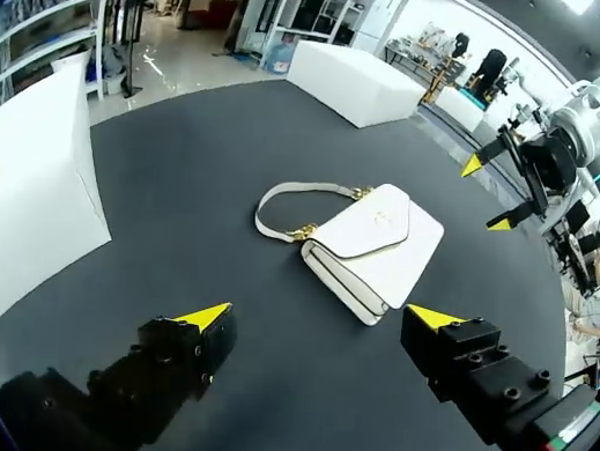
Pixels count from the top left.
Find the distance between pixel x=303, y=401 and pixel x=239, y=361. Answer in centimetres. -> approximately 8.1 centimetres
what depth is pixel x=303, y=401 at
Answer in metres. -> approximately 0.213 metres
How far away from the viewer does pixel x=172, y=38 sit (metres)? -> approximately 2.876 metres
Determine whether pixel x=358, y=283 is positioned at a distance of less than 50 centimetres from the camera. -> yes
